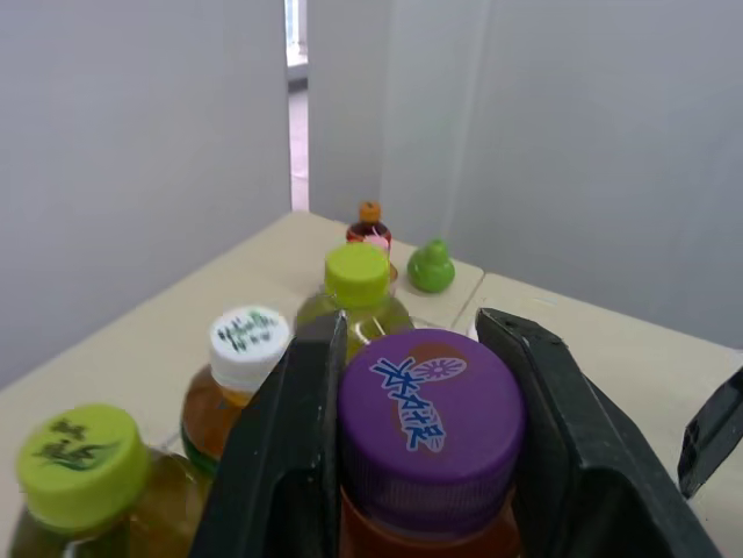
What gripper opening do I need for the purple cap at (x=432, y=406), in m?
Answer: 0.027 m
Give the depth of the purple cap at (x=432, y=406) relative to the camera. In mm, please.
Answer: 71 mm
